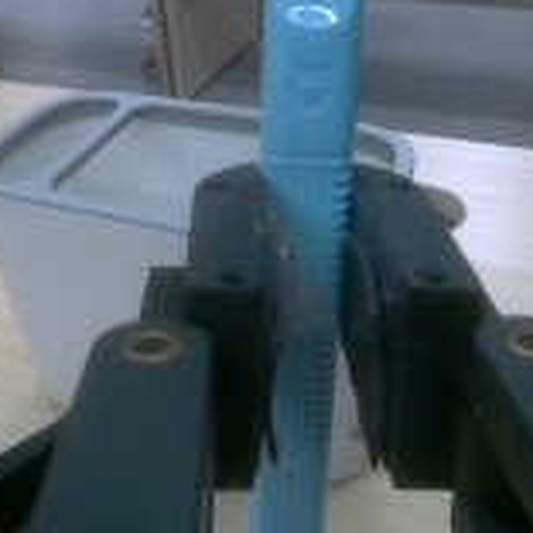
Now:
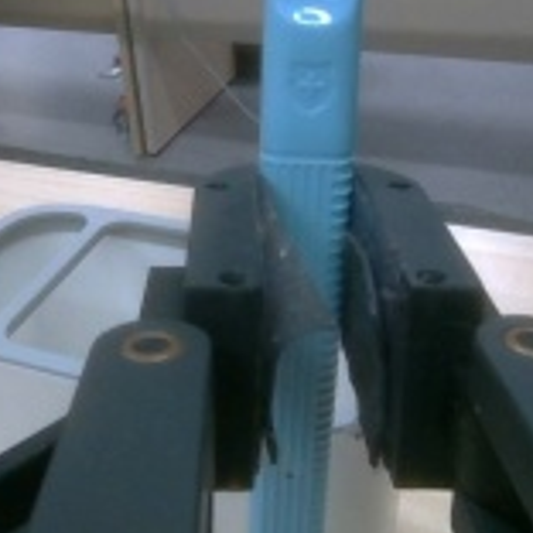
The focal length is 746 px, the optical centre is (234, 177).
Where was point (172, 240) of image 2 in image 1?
[200, 127]
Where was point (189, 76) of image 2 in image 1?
[219, 27]
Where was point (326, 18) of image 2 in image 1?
moved
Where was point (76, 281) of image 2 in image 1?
[110, 156]
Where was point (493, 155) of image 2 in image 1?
[522, 106]
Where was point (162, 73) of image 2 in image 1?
[192, 23]
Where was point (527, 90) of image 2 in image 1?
out of view
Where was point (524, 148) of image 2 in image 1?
out of view
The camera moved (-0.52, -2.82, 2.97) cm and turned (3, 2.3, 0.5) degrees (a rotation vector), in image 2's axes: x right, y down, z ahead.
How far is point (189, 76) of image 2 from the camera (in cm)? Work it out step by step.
Same point in image 1: (219, 27)
Lens distortion: small
Without the rotation = (219, 27) rotated by (-3, -2.3, -0.5) degrees = (188, 67)
Shift in y = 67 - 76 = -9 px, too small to triangulate
Depth by eye ≈ 196.3 cm
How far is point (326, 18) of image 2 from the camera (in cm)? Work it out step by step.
Same point in image 1: it moved, so can't triangulate
Depth by eye ≈ 8.8 cm
